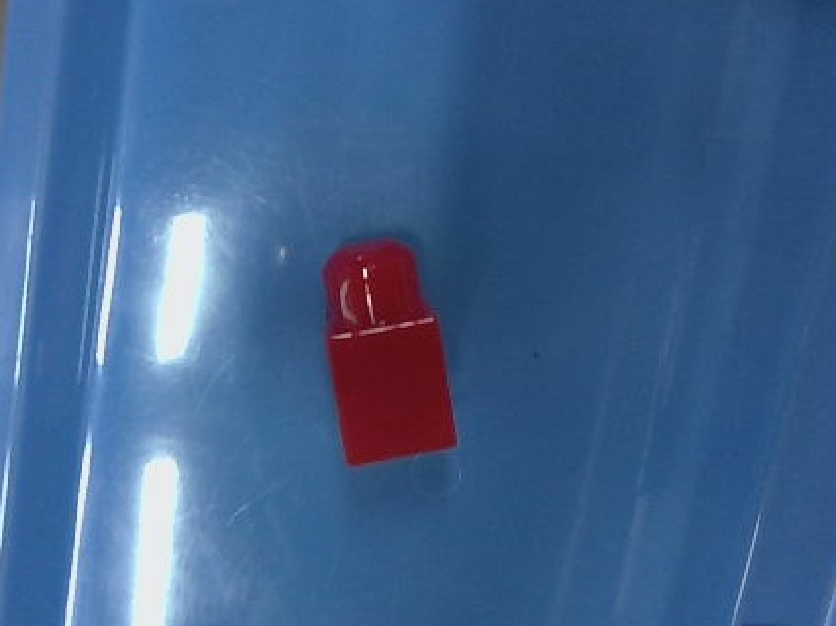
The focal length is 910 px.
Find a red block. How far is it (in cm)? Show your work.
Pixel: (387, 360)
Endpoints: (369, 244), (402, 456)
Span in pixels = √((402 - 369)² + (456 - 244)²) = 215 px
Actual span ≈ 6.0 cm
Distance = focal length × actual span / span in pixels = 910 × 6.0 / 215 = 25.4 cm
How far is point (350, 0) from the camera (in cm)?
26.4
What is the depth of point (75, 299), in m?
0.264
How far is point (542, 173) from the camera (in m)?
0.276
